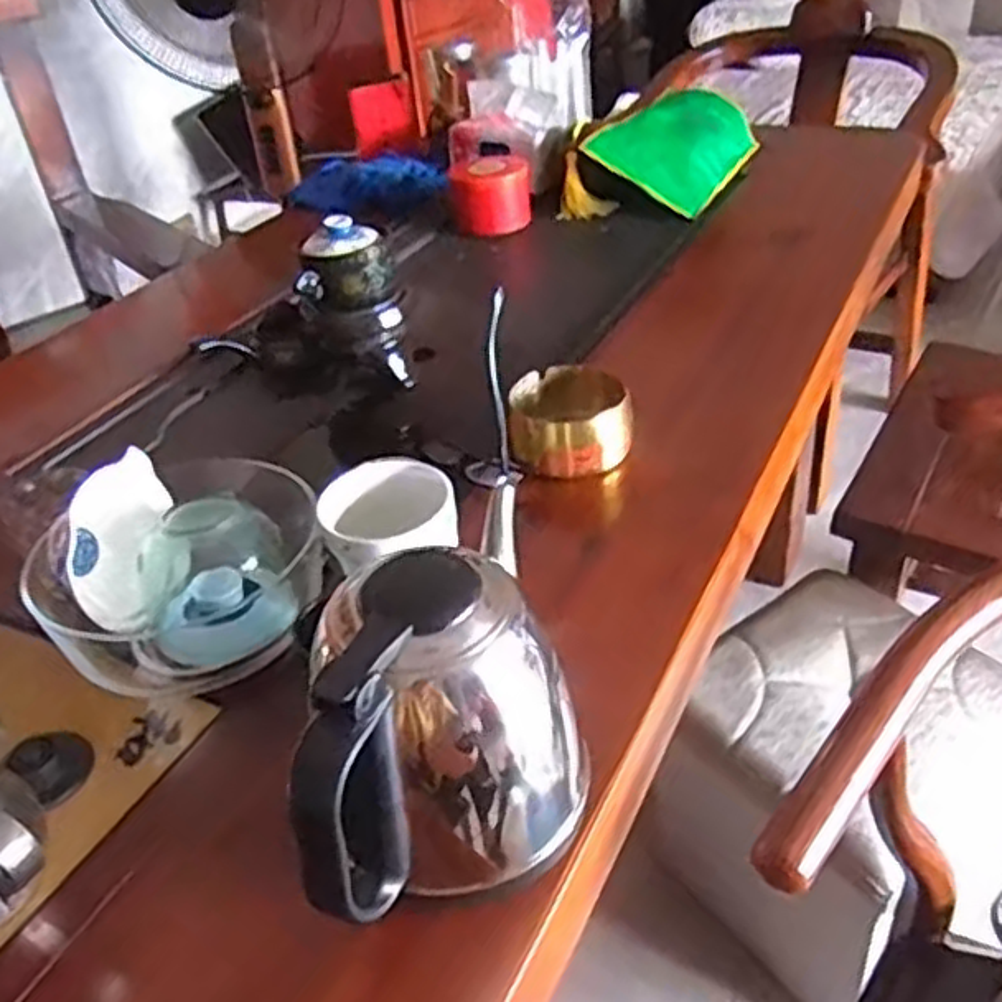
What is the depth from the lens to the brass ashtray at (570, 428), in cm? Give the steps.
Edge pixels: (508, 421), (633, 421)
True size across the view ≈ 9.9 cm
Apparent size = 633 - 508 = 125 px
Focal length ≈ 930 px
Depth = focal length · true size / apparent size = 930 · 9.9 / 125 = 73.7 cm
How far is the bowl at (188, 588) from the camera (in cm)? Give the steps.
Edge pixels: (19, 579), (323, 577)
True size across the view ≈ 19.1 cm
Apparent size = √((323 - 19)² + (579 - 577)²) = 304 px
Depth = focal length · true size / apparent size = 930 · 19.1 / 304 = 58.4 cm
